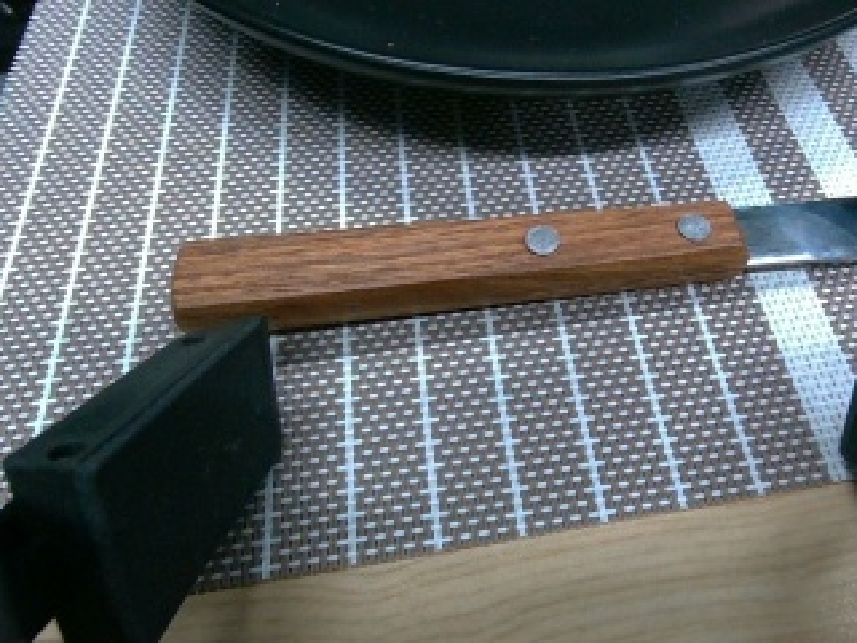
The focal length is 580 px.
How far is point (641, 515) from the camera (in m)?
0.091
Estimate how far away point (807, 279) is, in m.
0.111
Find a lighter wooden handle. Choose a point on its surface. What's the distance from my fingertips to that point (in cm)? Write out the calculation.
Where the fingertips would meet: pixel (555, 360), depth ≈ 11.4 cm
Lighter wooden handle: pixel (312, 279), depth ≈ 9.6 cm
Ahead = object depth - fingertip depth = 9.6 - 11.4 = -1.8 cm
Right of the fingertips ≈ -4.2 cm
Down from the fingertips ≈ -1.4 cm
Total distance = √(ahead² + right² + down²) = √((-1.8)² + (-4.2)² + (-1.4)²) = 4.8 cm
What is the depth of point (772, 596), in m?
0.085
